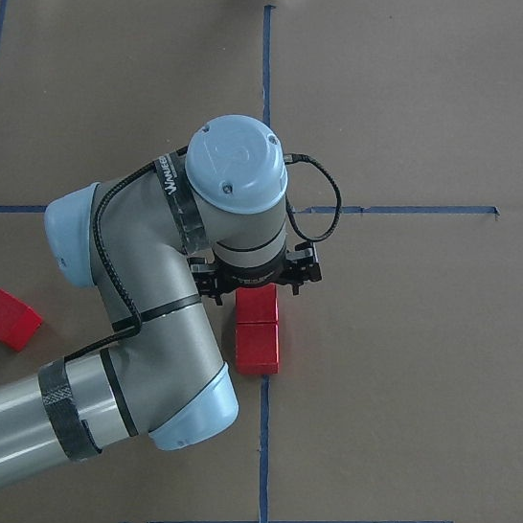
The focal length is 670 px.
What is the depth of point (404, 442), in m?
0.790
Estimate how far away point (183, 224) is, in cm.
52.6
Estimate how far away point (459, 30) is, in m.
1.010
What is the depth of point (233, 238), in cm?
57.4
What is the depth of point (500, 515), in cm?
76.4
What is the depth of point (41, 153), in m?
0.928
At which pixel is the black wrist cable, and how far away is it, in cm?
(288, 158), 92.8 cm
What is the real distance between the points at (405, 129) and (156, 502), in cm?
59.2
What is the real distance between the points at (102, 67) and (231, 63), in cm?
18.9
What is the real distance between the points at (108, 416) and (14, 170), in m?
0.536
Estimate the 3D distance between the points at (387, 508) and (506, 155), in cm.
50.5
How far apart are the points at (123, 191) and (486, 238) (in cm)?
54.1
